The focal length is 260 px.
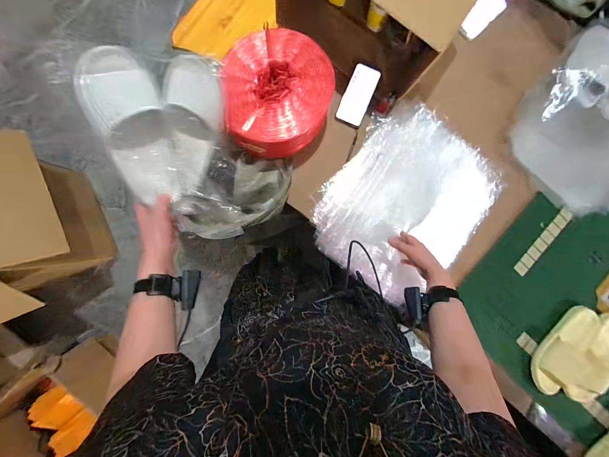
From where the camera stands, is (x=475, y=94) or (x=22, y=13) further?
(x=22, y=13)

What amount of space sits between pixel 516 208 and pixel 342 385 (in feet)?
3.022

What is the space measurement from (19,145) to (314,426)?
124.9cm

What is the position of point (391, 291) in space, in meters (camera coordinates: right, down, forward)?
(0.241, 0.175, 0.725)

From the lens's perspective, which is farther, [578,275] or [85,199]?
[85,199]

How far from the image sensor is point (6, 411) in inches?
42.24

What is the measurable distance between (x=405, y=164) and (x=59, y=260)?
4.362ft

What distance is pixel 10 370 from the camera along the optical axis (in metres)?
1.220

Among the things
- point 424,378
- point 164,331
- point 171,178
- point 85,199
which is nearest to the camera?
point 424,378

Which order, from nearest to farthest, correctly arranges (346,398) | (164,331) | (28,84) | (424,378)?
1. (346,398)
2. (424,378)
3. (164,331)
4. (28,84)

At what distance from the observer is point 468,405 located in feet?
1.224

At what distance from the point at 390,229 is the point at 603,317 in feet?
2.338

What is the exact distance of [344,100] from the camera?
0.750 meters

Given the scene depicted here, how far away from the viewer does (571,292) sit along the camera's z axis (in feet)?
2.789

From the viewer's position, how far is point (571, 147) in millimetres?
774

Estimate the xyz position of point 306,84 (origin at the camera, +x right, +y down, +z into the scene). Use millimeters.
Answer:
(4, -344, 622)

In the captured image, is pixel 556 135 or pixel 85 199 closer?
pixel 556 135

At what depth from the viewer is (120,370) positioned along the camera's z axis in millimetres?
372

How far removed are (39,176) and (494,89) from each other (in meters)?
1.499

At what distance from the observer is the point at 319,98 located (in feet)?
2.104

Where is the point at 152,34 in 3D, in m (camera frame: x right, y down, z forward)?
(-0.888, -1.133, 1.528)

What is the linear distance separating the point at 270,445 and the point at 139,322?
0.328 metres

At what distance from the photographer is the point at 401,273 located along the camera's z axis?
71.7 cm
